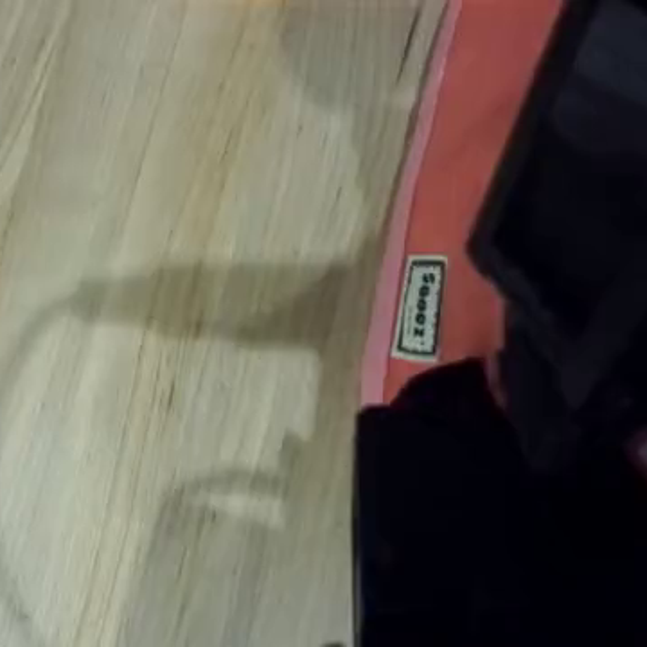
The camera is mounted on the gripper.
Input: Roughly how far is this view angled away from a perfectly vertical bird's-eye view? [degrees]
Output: 3
